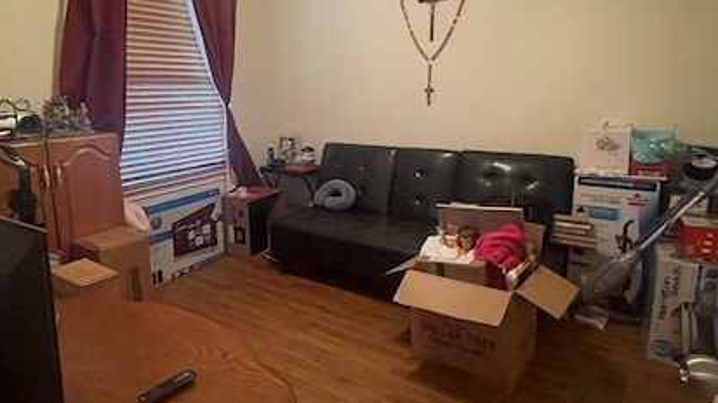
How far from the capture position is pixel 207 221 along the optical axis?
352cm

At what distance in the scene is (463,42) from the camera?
310cm

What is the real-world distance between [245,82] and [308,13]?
767 millimetres

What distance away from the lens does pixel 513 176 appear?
297 cm

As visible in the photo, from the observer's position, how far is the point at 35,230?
58 centimetres

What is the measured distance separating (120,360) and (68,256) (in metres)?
1.66

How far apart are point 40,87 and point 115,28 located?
550 mm

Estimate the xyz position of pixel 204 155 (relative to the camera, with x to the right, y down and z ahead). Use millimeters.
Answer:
(-1227, -366, 3504)

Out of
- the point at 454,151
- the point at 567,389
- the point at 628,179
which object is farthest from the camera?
the point at 454,151

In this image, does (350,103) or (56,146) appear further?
(350,103)

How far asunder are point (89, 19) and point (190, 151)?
3.78 feet

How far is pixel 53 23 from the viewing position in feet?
7.98

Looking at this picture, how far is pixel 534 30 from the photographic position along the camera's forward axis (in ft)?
9.50

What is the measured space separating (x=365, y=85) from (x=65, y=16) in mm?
2043

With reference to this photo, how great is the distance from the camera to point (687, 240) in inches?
91.8

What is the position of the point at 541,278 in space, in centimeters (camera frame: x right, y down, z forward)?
(80, 34, 219)

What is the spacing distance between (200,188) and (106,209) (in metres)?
0.99

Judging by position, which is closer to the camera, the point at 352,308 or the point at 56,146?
the point at 56,146

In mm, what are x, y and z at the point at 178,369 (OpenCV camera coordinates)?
(-401, 366, 1003)

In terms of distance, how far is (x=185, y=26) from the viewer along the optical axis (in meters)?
3.18

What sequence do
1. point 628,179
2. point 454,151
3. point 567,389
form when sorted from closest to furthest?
point 567,389 → point 628,179 → point 454,151

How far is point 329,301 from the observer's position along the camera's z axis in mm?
2928

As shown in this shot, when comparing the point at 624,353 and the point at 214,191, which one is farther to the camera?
the point at 214,191
